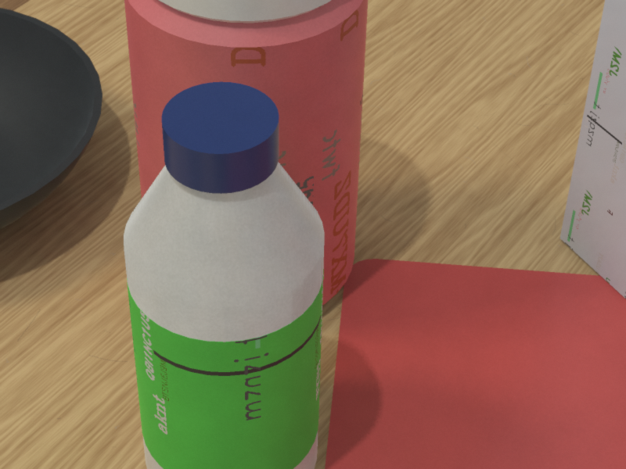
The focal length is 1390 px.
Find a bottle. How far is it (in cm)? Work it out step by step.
Location: (225, 291)
Endpoints: (127, 275), (322, 275)
Apparent size = 322 - 127 = 195 px
Physical size ~ 5.3 cm
Depth = focal length * physical size / apparent size = 1390 * 5.3 / 195 = 37.8 cm
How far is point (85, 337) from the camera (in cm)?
48.1
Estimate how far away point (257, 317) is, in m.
0.37
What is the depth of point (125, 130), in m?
0.57
